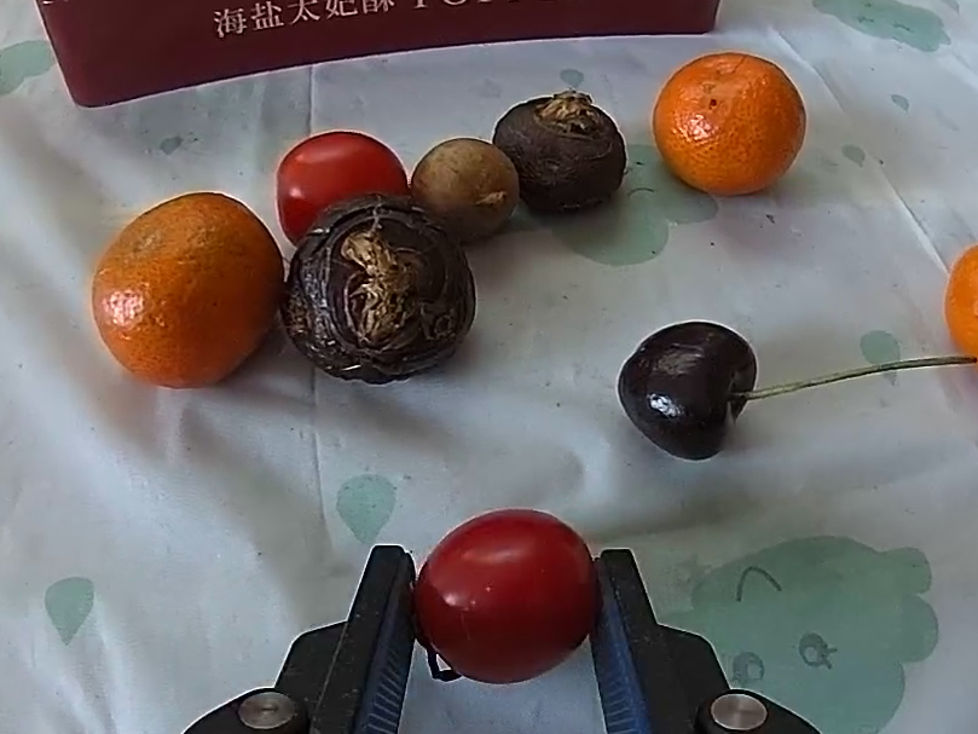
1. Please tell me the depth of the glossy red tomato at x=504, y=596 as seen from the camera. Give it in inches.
4.1 in
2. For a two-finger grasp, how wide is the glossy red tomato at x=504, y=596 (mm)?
28 mm
